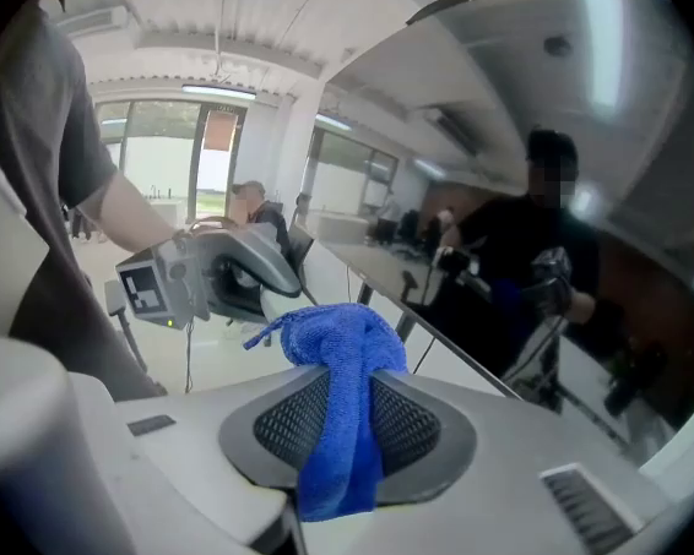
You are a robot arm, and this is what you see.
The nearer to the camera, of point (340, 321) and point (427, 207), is point (340, 321).
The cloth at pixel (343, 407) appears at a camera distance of 8.7 centimetres.
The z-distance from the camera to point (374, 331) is 10.7 centimetres.
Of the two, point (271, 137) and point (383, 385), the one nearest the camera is point (383, 385).
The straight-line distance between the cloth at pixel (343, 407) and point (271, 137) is 473.8 centimetres.
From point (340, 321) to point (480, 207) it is 26.2 centimetres.
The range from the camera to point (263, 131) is 321.3 centimetres.
